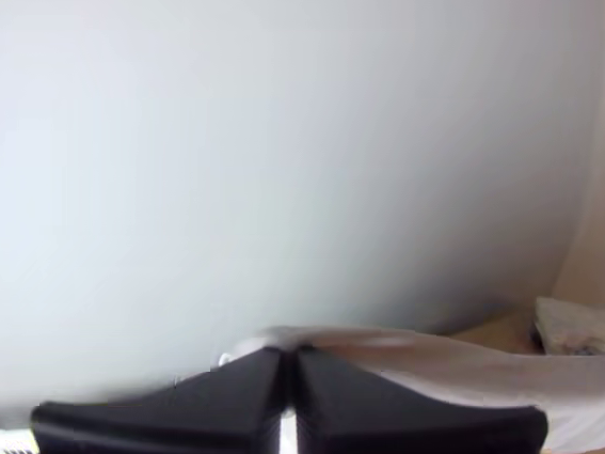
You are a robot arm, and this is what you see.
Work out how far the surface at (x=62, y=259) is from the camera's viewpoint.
55.1 centimetres

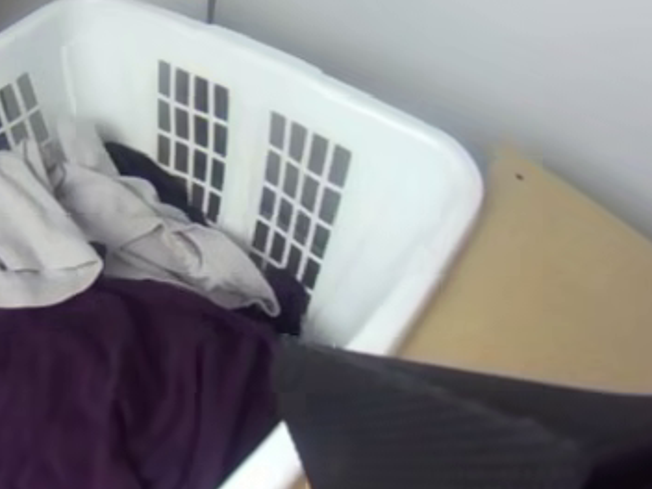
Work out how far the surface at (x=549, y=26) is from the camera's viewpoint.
53.0 centimetres

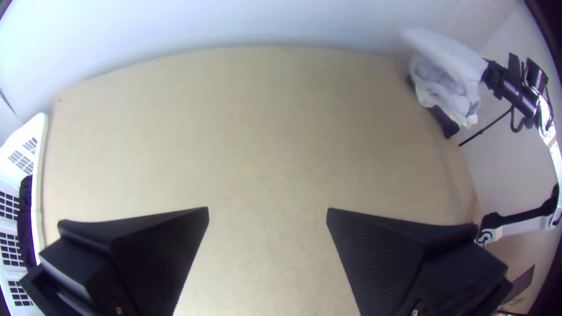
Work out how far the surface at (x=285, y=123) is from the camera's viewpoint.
34.5 centimetres

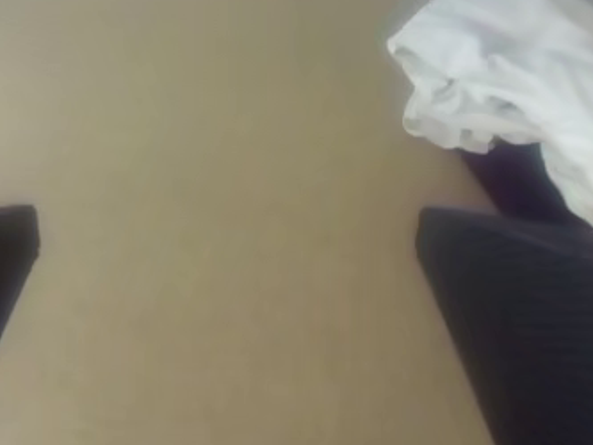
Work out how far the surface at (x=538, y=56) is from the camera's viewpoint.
38.5 centimetres

